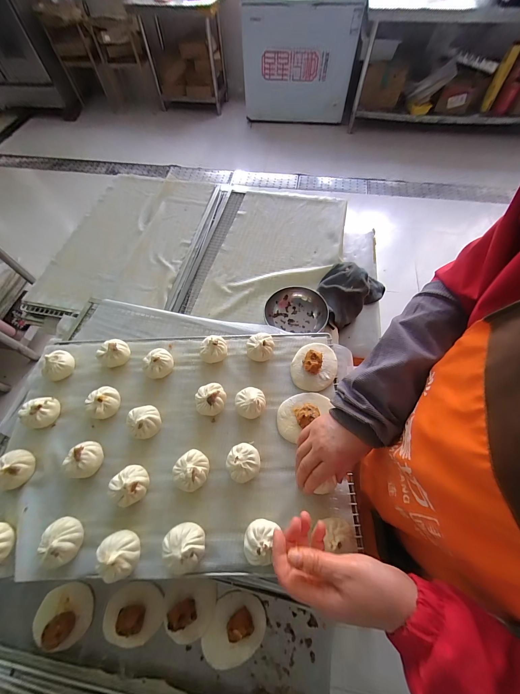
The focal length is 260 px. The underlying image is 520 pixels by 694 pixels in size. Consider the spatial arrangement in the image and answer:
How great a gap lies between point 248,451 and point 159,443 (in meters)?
0.16

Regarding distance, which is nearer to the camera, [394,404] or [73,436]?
[394,404]

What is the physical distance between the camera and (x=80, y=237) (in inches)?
31.55

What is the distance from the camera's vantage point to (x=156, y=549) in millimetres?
389

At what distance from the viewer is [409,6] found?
5.421ft

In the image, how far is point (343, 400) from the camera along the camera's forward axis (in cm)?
37.2

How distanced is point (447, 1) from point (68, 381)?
2.86 meters

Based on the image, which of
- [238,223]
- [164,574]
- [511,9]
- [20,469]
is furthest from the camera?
[511,9]

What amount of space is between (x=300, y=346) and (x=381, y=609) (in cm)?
38.6

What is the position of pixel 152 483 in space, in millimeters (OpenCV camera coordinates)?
(-175, 223, 427)

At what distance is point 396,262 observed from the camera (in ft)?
6.59

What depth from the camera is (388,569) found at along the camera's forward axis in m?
0.25

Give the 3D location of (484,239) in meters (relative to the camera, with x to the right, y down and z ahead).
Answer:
(0.257, -0.123, 0.298)

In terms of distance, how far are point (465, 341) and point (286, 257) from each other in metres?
0.56

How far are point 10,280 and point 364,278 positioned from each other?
6.279 ft

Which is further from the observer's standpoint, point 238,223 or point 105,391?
point 238,223

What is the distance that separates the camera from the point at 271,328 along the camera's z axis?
576mm

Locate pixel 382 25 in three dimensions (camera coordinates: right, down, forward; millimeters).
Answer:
(782, -2058, 1669)

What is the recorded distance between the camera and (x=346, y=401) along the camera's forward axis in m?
0.37

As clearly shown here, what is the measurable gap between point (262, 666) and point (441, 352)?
1.883 feet

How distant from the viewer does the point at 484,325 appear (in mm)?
252

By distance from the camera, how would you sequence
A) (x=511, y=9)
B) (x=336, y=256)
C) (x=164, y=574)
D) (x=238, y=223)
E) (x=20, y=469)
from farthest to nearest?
(x=511, y=9) → (x=238, y=223) → (x=336, y=256) → (x=20, y=469) → (x=164, y=574)

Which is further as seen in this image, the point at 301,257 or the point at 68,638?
the point at 301,257
